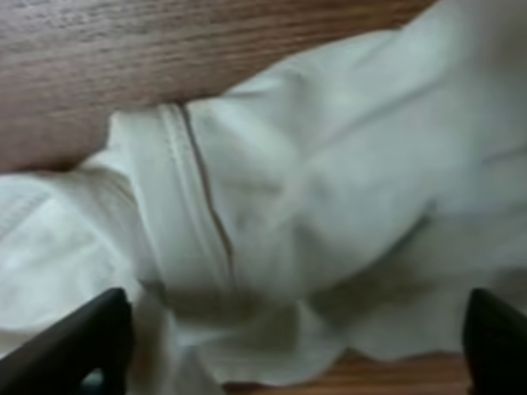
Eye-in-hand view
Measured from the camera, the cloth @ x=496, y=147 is 11.5 centimeters away.
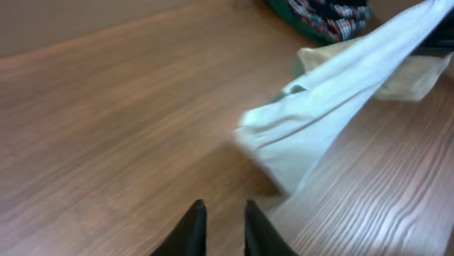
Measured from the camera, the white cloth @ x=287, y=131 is 21.9 centimeters away.
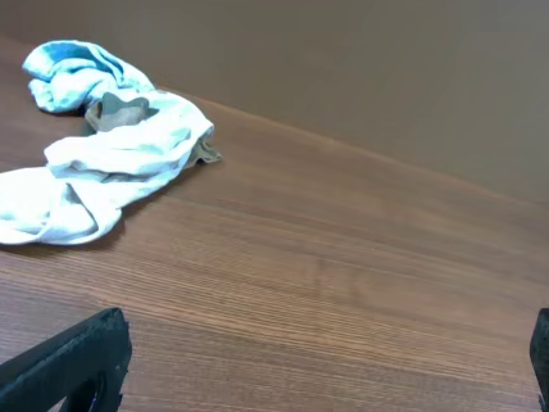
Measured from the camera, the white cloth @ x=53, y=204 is 29.8 centimeters away.
